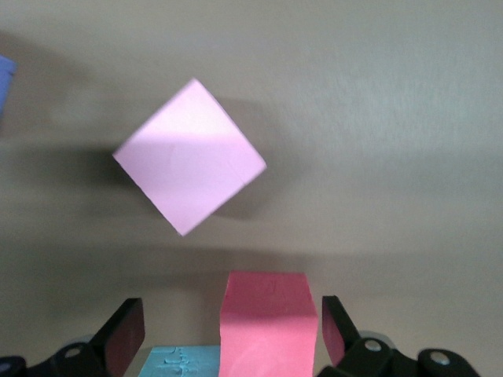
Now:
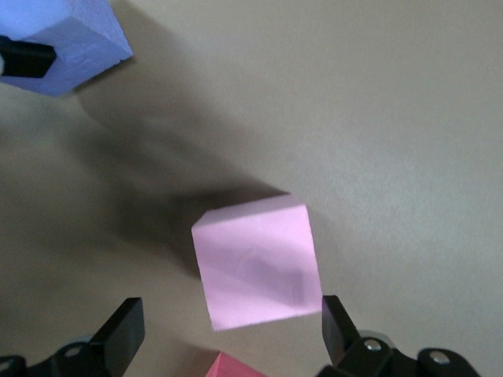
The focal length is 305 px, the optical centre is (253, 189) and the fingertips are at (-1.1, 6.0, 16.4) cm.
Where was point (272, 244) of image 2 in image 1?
[189, 131]
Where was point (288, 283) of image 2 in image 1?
[223, 160]
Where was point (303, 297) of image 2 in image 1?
[242, 165]
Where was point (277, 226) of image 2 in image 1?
[183, 113]
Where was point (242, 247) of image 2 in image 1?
[164, 146]
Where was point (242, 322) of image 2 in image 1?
[202, 215]
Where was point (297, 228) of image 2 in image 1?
[202, 106]
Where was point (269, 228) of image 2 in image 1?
[178, 119]
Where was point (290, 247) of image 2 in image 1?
[206, 126]
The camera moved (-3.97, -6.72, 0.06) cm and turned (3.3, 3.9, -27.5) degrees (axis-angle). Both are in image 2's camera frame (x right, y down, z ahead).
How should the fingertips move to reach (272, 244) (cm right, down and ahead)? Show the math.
Match in image 1: (189, 131)
Lens distortion: small
Without the rotation = (189, 131) rotated by (-3.3, -3.9, 27.5) degrees = (199, 120)
Parallax in y = 120 - 244 = -124 px
Pixels from centre = 120 - 189 = -69 px
Depth = (focal length * move down - pixels from centre * move ahead) / parallax = (305 * (-6.72) - (-69) * 0.06) / (-124) = (-2049.6 - (-4.14)) / (-124) = -2045.46 / (-124) = 16.5 cm
Right of the camera = (x - centre x) * depth / focal length = (272 - 253) * 16.5 / 305 = 1.0 cm
Down from the camera = (y - centre y) * depth / focal length = (244 - 189) * 16.5 / 305 = 3.0 cm
Offset = (right, down, depth) - fingertips = (1.0, 3.0, 16.5) - (-1.1, 6.0, 16.4) = (2.1, -3.0, 0.1) cm
Would the fingertips close on that exact spot? no
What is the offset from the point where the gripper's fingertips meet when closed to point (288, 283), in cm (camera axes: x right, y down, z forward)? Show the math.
Match in image 1: (223, 160)
Lens distortion: small
Without the rotation = (223, 160) rotated by (-3.3, -3.9, 27.5) degrees = (216, 161)
Parallax in y = 161 - 283 = -122 px
Pixels from centre = 161 - 189 = -28 px
Depth = (focal length * move down - pixels from centre * move ahead) / parallax = (305 * (-6.72) - (-28) * 0.06) / (-122) = (-2049.6 - (-1.68)) / (-122) = -2047.92 / (-122) = 16.8 cm
Right of the camera = (x - centre x) * depth / focal length = (288 - 253) * 16.8 / 305 = 1.9 cm
Down from the camera = (y - centre y) * depth / focal length = (283 - 189) * 16.8 / 305 = 5.2 cm
Offset = (right, down, depth) - fingertips = (1.9, 5.2, 16.8) - (-1.1, 6.0, 16.4) = (3.0, -0.8, 0.4) cm
Would the fingertips close on that exact spot? maybe
